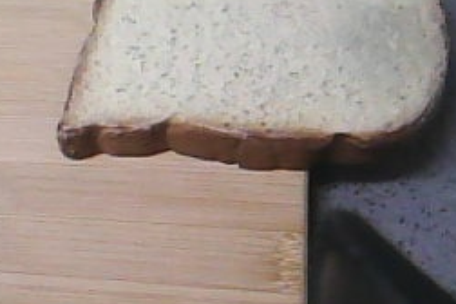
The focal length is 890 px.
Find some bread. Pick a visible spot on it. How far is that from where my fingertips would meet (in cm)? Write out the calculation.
Where the fingertips would meet: pixel (149, 290), depth: about 11.7 cm
Bread: pixel (259, 53), depth: about 33.6 cm
Ahead = object depth - fingertip depth = 33.6 - 11.7 = 21.9 cm
Right of the fingertips: about 4.7 cm
Down from the fingertips: about -2.9 cm
Distance = sqrt(ahead^2 + right^2 + down^2) = sqrt(21.9^2 + 4.7^2 + (-2.9)^2) = 22.6 cm
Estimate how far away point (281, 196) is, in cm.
31.3
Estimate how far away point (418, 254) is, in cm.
30.9
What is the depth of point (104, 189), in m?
0.33
